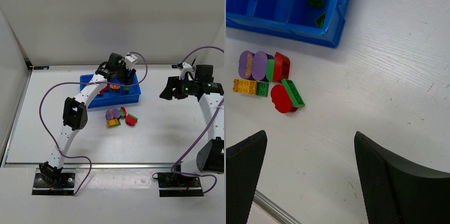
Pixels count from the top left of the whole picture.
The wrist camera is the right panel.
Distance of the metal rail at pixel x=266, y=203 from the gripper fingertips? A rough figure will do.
0.37 m
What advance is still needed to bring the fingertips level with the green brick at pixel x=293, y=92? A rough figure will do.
0.19 m
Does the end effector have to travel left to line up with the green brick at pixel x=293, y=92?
yep
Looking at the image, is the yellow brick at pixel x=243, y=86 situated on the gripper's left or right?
left
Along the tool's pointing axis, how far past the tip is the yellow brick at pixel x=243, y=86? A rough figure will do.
0.23 m
